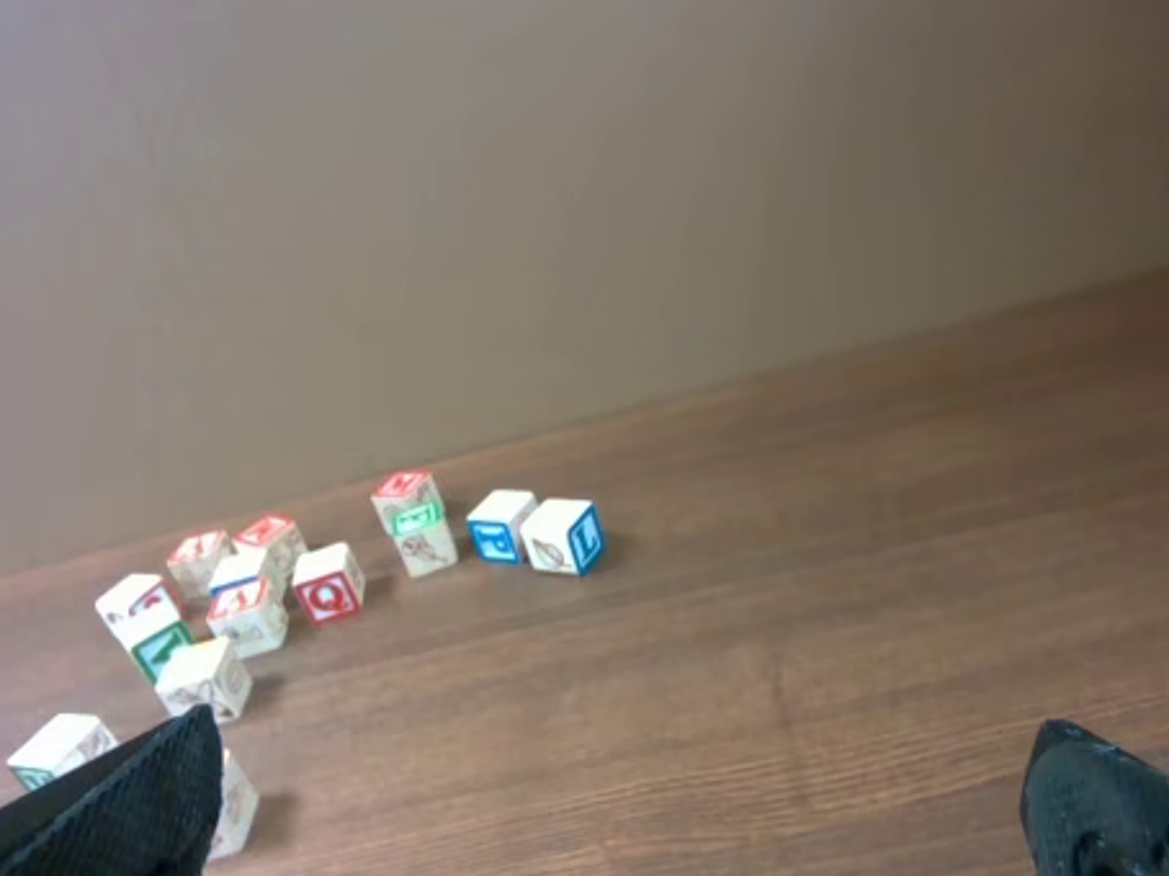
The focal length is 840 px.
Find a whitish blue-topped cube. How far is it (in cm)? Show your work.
Pixel: (508, 506)
Edges: (503, 490), (503, 562)
Size in the image = 562 - 490 = 72 px
Physical size: about 4.2 cm
Distance from the camera = focal length * physical size / size in the image = 840 * 4.2 / 72 = 49.0 cm
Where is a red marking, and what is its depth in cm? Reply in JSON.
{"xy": [266, 529], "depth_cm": 53.0}
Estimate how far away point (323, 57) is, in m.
0.51
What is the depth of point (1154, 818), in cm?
7.3
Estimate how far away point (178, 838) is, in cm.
8.7
